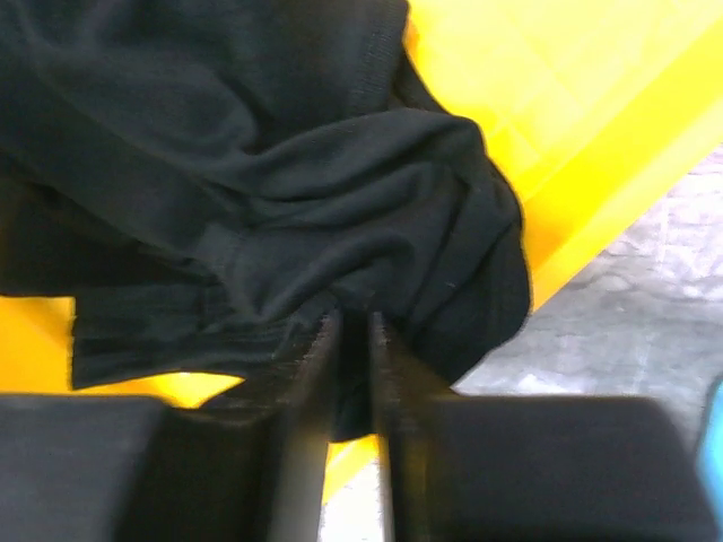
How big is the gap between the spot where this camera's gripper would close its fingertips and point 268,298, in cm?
3.0

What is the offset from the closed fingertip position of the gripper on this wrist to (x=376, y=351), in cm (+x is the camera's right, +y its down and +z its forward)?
(0.7, 0.1, -4.3)

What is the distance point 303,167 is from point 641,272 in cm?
17.1

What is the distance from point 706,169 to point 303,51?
7.48 inches

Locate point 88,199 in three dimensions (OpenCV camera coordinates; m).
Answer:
(-0.104, -0.026, 0.162)

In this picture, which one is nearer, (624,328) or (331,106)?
(331,106)

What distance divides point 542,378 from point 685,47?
0.535 ft

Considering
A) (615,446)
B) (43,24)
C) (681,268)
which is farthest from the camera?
(681,268)

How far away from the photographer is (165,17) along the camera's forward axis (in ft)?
0.44

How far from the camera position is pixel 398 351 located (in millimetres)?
106

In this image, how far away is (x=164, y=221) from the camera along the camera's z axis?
0.16 meters

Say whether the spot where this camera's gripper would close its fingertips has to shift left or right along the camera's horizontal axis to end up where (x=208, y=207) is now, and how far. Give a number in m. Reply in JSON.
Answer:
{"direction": "left", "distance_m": 0.053}

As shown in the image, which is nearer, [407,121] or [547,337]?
[407,121]

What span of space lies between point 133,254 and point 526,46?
0.19 meters

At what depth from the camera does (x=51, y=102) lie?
148mm

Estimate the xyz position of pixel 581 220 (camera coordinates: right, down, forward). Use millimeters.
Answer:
(73, -17, 153)

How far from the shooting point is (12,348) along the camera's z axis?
7.57 inches

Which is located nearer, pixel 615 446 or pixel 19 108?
pixel 615 446

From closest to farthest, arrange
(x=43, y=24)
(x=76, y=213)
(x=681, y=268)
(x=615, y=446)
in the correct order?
(x=615, y=446) < (x=43, y=24) < (x=76, y=213) < (x=681, y=268)

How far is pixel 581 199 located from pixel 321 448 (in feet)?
0.43

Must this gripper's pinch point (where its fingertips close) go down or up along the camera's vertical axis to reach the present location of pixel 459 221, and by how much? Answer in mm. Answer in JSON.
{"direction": "up", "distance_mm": 33}

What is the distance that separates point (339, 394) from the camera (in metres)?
0.14

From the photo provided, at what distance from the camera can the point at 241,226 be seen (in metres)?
0.16

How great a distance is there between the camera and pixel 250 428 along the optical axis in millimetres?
44

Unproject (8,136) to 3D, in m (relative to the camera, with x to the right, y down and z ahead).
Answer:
(-0.125, -0.046, 0.152)

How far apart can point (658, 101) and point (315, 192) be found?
142 millimetres

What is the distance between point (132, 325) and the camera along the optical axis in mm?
185
